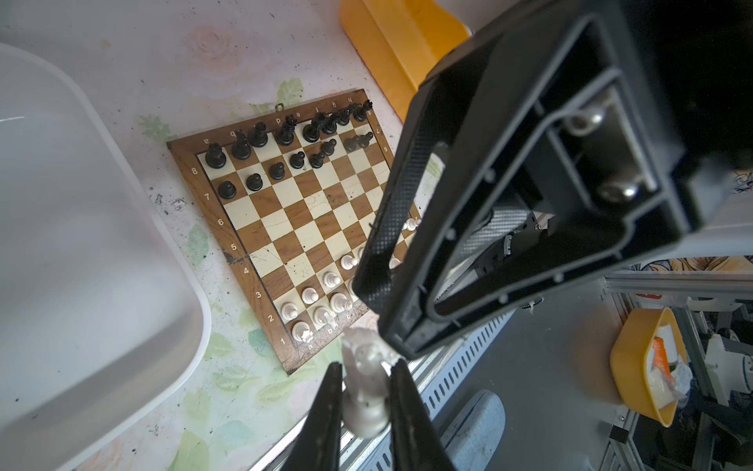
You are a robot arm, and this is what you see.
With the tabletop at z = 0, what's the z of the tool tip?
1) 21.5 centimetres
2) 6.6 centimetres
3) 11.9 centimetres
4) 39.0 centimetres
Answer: 1)
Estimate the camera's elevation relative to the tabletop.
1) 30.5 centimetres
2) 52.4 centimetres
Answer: 1)
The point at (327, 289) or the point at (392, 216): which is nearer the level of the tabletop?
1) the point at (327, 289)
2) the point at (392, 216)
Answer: 1)
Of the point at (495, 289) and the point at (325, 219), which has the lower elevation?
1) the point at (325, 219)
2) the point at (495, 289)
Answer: 1)
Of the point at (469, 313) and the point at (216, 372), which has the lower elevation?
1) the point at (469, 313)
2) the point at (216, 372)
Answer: 2)
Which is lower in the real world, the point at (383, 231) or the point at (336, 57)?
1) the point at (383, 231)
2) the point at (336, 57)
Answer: 2)
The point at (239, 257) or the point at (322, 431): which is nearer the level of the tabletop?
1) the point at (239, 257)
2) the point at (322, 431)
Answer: 1)
